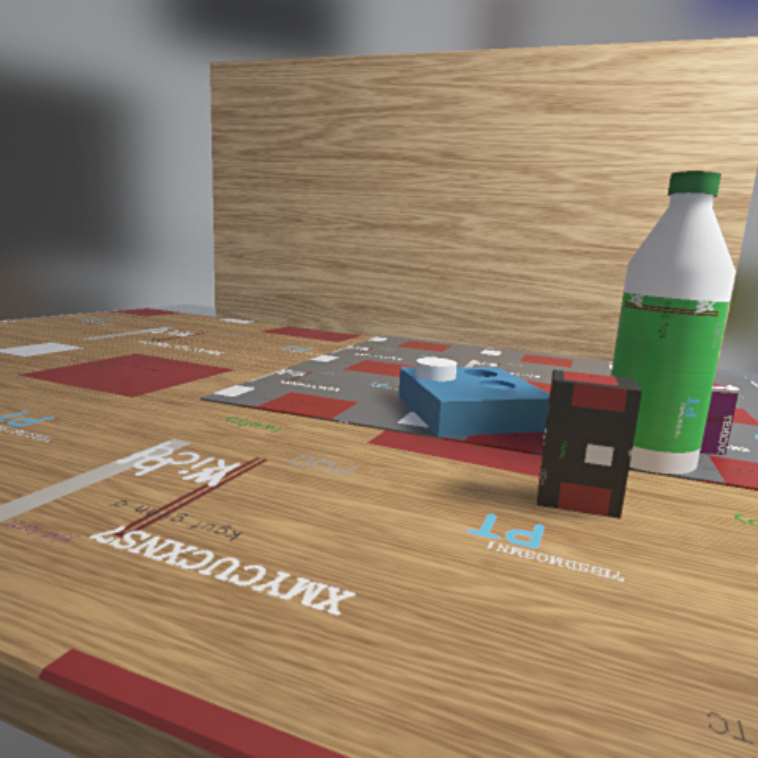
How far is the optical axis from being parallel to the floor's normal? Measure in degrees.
around 76 degrees
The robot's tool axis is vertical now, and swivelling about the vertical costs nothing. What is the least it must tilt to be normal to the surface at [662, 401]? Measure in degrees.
around 90 degrees
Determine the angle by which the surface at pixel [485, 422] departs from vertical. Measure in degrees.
around 0 degrees
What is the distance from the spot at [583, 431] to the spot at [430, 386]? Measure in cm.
around 17.0 cm
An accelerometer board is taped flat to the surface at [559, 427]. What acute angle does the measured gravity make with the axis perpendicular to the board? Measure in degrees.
around 90 degrees
